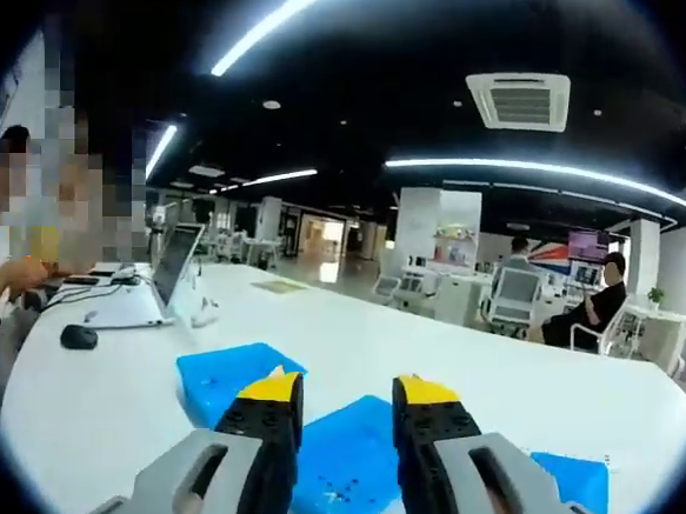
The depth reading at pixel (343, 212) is 449 cm.
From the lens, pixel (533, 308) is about 183 cm away.
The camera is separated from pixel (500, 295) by 202 cm.
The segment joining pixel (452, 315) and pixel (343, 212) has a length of 268 cm.
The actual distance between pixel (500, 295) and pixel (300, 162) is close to 404 cm.
